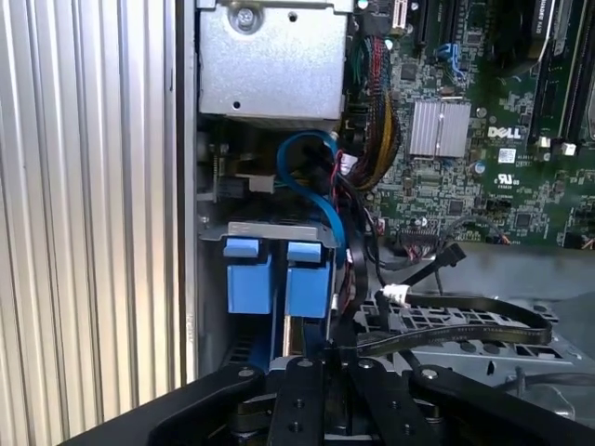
<question>What depth does the camera see the grey drive cage at column 279, row 228 at?</question>
<answer>About 18.1 cm</answer>
<question>Out of the spot at pixel column 7, row 305 and the spot at pixel column 256, row 197, which is closer in?</question>
<answer>The spot at pixel column 256, row 197</answer>
<question>Please determine how far apart the spot at pixel column 563, row 332 and the grey drive cage at column 279, row 228 are.</question>
<answer>About 24.8 cm</answer>
<question>which of the spot at pixel column 426, row 18 and the spot at pixel column 132, row 324 does the camera see from farther away</question>
<answer>The spot at pixel column 132, row 324</answer>
<question>What is the distance between the camera and the spot at pixel column 449, row 63?</question>
<answer>About 28.0 cm</answer>
